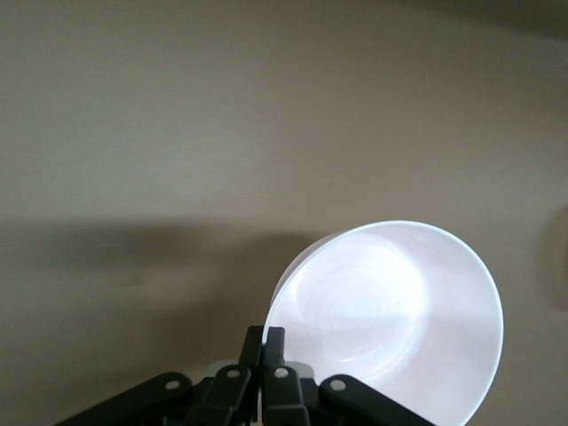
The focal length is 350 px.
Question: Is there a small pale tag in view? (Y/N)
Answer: N

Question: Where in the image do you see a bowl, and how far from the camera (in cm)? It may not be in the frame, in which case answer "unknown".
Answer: (391,319), 19.6 cm

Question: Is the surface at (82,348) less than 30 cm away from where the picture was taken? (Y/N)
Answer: Y

